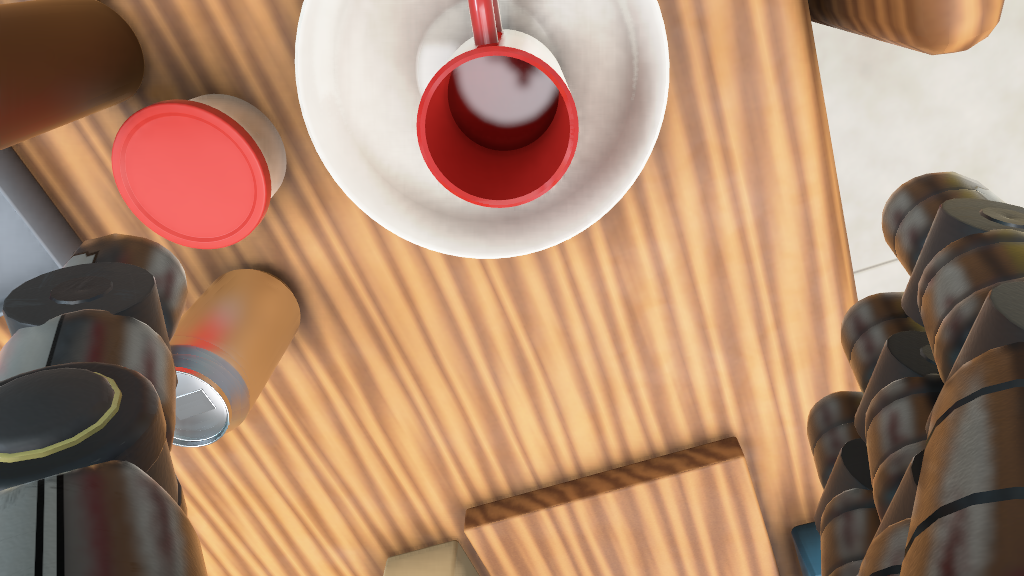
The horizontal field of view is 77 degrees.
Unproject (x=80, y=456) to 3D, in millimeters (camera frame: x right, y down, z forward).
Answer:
(-58, 23, 87)

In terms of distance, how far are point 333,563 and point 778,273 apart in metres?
0.452

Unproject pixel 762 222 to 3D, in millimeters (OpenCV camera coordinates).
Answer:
(163, -43, 420)

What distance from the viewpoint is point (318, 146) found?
0.345 metres

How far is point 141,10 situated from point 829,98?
106.2 centimetres

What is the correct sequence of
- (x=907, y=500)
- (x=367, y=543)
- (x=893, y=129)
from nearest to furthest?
(x=907, y=500), (x=367, y=543), (x=893, y=129)

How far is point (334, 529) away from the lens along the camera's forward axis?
22.17 inches

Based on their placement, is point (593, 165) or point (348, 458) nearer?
point (593, 165)

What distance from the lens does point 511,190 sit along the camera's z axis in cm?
32.9

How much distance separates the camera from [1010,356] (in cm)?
7.7

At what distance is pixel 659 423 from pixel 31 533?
464mm

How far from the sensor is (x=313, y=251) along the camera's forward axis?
43.7 centimetres

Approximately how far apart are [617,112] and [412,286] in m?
0.181

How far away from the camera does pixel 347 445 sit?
1.697ft

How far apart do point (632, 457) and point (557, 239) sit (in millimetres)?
232

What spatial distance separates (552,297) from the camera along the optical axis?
44.9 centimetres

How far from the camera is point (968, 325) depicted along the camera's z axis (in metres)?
0.094

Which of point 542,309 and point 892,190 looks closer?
point 542,309

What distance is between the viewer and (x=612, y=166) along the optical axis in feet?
1.197

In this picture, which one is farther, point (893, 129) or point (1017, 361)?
point (893, 129)

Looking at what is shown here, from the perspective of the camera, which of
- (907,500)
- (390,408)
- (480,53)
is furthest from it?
(390,408)

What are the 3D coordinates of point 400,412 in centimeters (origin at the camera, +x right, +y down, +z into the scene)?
(-8.6, 9.6, 50.0)

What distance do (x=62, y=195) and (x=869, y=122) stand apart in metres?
1.168
